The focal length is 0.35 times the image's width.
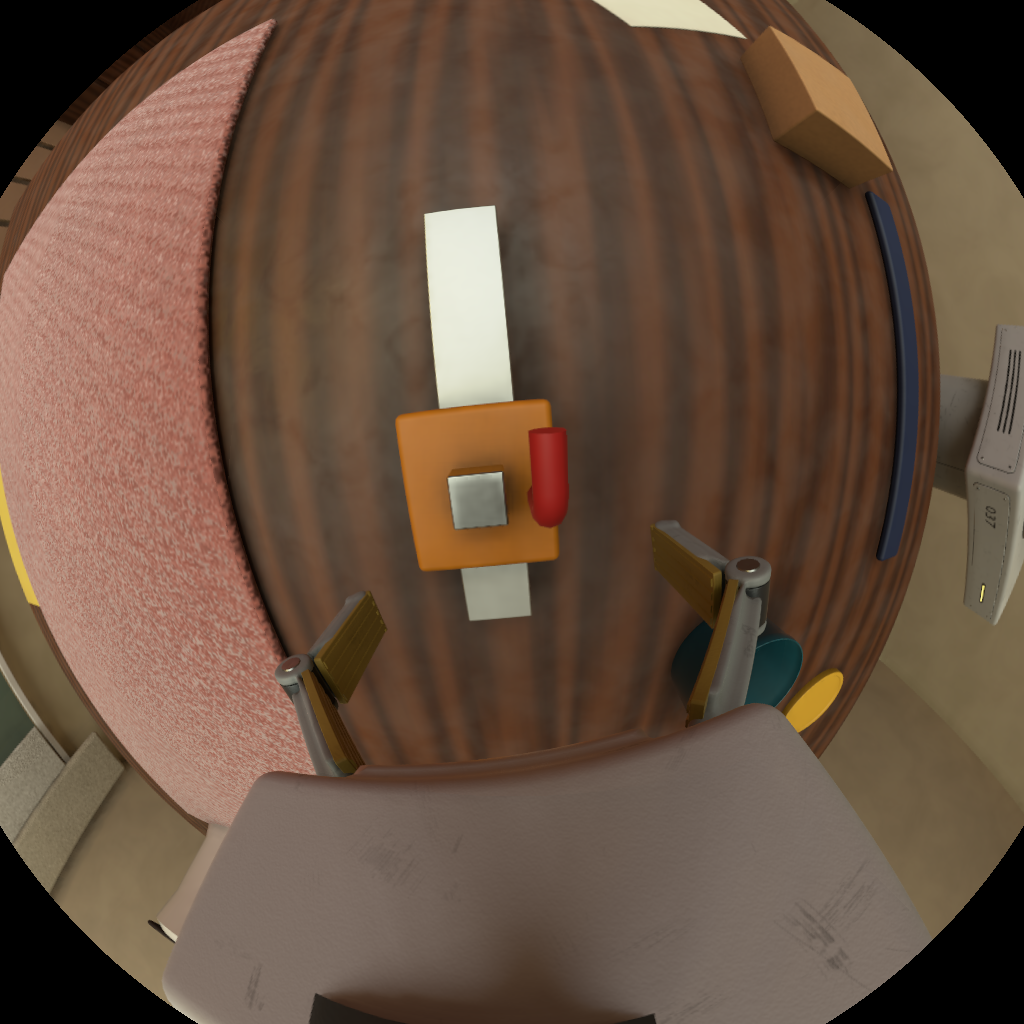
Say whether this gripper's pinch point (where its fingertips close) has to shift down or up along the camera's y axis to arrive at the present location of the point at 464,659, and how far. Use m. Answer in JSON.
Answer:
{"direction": "down", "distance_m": 0.067}

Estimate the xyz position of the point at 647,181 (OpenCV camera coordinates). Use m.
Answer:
(0.082, -0.199, 0.143)

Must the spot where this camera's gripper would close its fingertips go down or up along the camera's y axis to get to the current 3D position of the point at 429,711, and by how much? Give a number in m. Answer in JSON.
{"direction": "down", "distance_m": 0.122}

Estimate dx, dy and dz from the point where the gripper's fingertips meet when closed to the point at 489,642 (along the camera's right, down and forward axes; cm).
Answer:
(-1.5, 5.2, 6.0)

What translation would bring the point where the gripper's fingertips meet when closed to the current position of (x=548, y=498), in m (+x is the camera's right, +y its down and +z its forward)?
(0.010, -0.038, -0.076)

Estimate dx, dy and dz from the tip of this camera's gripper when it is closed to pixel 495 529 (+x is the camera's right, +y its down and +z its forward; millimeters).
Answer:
(-6, -27, -26)

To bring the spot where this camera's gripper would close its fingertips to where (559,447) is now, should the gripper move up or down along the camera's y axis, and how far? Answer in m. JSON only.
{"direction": "up", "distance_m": 0.050}

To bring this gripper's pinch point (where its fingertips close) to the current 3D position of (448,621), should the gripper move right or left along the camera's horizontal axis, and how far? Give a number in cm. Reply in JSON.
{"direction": "left", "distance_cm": 4.1}

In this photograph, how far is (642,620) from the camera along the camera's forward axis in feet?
0.753

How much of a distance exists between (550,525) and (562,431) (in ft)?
0.090

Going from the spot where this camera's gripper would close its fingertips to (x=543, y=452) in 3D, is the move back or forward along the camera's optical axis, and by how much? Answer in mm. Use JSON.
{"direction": "back", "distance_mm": 80}

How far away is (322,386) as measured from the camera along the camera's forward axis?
0.176 meters

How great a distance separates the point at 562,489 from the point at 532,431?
0.055 ft

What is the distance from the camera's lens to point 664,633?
0.769 feet

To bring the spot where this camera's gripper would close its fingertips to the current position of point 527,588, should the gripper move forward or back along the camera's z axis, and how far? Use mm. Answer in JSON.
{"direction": "forward", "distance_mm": 24}

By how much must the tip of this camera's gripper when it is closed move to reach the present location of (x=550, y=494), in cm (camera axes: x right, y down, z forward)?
(1.0, -3.9, -7.6)

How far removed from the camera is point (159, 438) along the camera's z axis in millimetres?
162

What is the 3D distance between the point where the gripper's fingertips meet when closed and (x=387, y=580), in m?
0.089

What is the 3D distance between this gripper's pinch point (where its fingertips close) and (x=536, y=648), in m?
0.087
